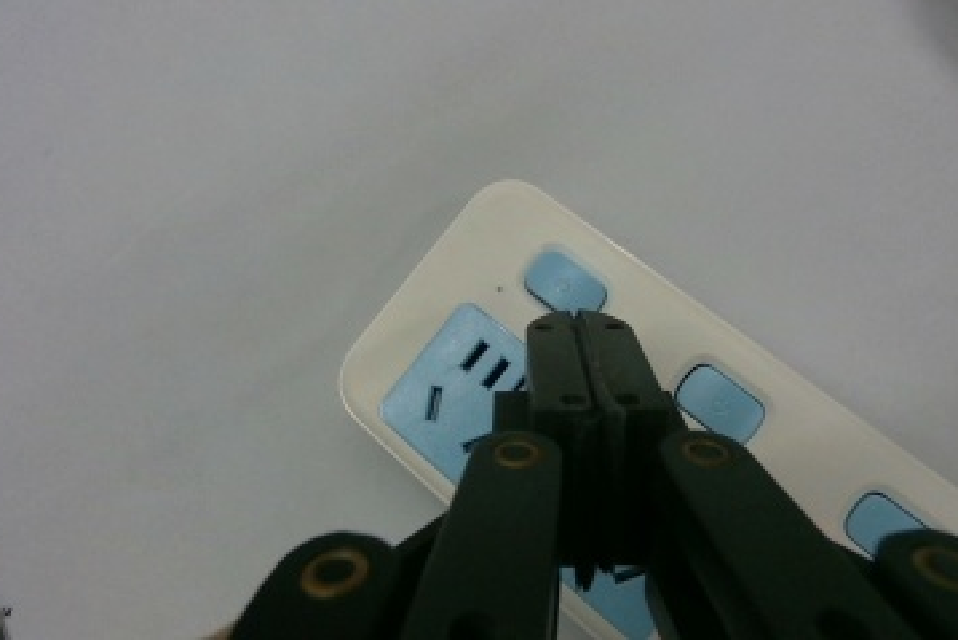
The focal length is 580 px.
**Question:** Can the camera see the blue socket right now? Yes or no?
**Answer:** Yes.

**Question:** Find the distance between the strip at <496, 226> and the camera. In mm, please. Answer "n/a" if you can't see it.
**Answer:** The depth is 140 mm.

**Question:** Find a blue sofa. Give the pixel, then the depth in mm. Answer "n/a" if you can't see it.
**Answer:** n/a

